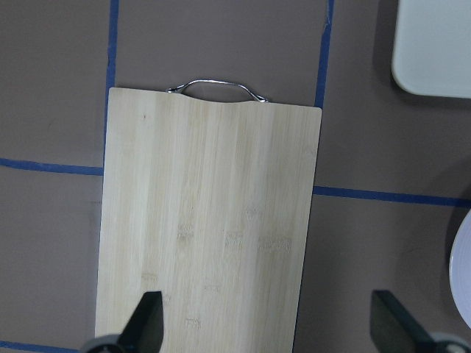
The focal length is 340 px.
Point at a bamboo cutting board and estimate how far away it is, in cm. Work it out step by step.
Location: (208, 182)
Endpoints: (101, 216), (305, 236)
Apparent size = √((305 − 101)² + (236 − 216)²) = 205 px
Physical size ≈ 24.2 cm
Depth = focal length × physical size ÷ apparent size = 340 × 24.2 ÷ 205 = 40.1 cm
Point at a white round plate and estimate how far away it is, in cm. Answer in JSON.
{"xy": [460, 259], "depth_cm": 37.3}
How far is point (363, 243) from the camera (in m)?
0.407
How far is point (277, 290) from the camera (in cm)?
40.7
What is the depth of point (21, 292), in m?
0.428
